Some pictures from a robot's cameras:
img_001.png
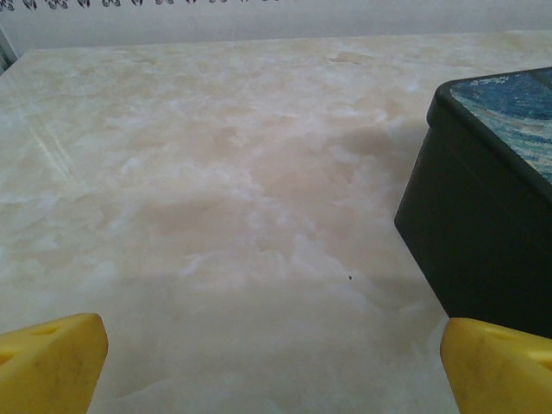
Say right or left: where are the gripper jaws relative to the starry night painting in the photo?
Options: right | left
left
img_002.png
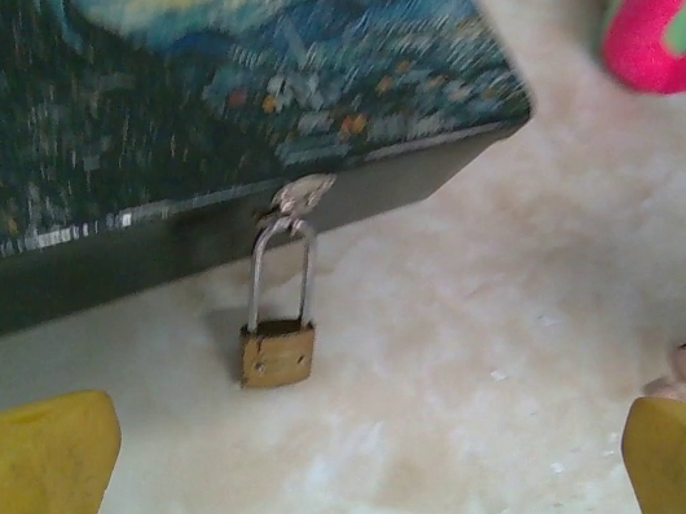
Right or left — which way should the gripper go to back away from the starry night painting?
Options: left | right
right
